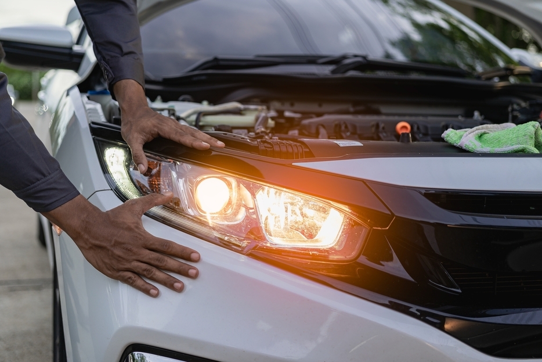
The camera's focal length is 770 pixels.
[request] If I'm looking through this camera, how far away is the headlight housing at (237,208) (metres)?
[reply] 1.316 metres
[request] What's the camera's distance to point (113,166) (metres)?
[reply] 1.407 metres
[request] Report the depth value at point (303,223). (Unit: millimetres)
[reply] 1298 millimetres
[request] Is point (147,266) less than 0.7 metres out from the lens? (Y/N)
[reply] N
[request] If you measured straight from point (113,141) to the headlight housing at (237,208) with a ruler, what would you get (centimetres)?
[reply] 29.1 centimetres
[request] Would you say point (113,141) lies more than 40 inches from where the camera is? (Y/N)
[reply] Y
